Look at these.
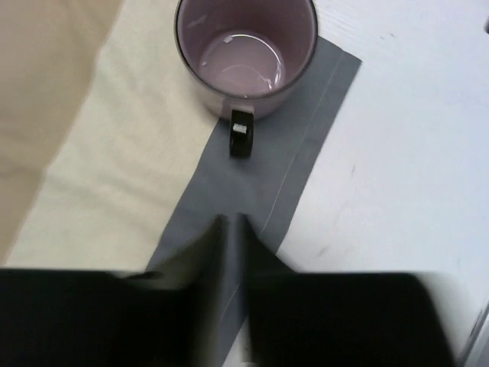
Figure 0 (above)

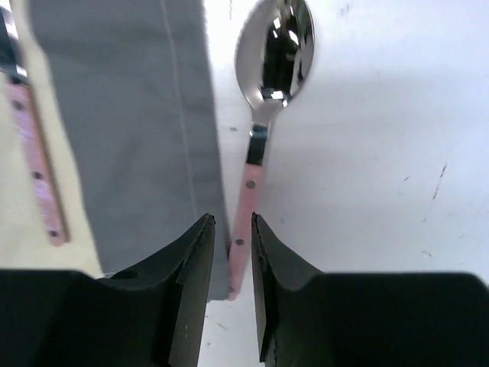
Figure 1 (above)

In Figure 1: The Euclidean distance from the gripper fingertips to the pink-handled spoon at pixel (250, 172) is 5.5cm.
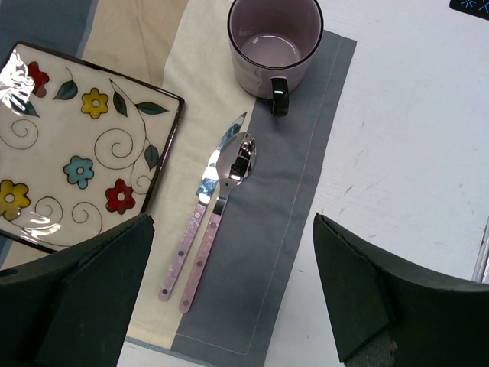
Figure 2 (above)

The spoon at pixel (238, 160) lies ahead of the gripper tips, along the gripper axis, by 15.8cm.
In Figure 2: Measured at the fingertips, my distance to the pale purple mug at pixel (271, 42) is 27.9cm.
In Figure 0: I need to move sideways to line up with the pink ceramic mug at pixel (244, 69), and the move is 0.5cm right.
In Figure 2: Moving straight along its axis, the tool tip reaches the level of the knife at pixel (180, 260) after 6.8cm.
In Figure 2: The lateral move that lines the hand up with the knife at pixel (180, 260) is 6.6cm left.
